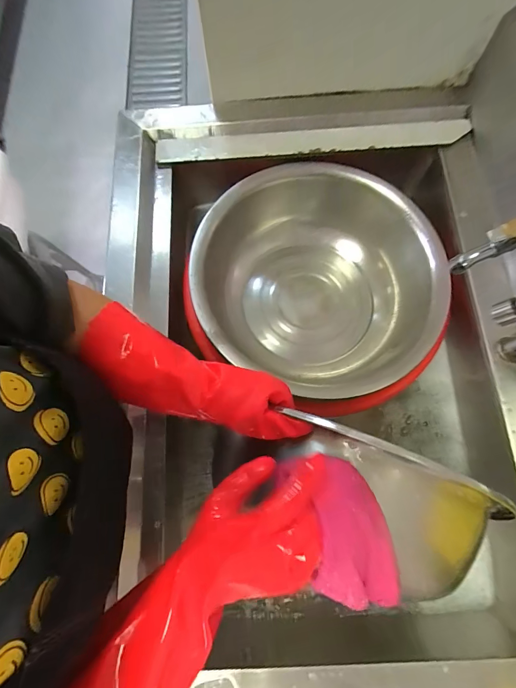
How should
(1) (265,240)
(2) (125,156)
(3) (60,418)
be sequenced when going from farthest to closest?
(1) (265,240) → (2) (125,156) → (3) (60,418)

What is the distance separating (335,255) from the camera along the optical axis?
0.717m

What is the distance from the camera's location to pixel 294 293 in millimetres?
757

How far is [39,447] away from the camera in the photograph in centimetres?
22.4

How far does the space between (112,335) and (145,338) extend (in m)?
0.033

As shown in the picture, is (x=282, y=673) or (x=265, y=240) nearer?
(x=282, y=673)

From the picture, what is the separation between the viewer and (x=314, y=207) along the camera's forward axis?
0.676 metres

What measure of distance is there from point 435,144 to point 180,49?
1.629 metres

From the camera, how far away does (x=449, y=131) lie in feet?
2.023

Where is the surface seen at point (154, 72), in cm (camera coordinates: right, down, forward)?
(-50.5, -132.6, 166.5)

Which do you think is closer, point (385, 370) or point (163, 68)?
point (385, 370)

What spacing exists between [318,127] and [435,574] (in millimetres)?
709

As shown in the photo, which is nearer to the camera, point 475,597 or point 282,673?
point 282,673

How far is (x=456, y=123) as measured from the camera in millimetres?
621

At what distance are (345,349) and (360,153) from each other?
36.6 centimetres

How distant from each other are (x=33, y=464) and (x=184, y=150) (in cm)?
59.3

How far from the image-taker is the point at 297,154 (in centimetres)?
63.0

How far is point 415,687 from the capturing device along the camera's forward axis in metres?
0.412

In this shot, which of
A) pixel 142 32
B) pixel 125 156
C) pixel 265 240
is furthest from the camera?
pixel 142 32

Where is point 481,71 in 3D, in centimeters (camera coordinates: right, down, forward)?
(39.5, -48.3, 60.5)

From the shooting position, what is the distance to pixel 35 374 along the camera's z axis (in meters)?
0.244

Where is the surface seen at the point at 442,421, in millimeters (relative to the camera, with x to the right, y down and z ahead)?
(341, 143, 632)

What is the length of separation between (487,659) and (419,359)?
0.387 metres
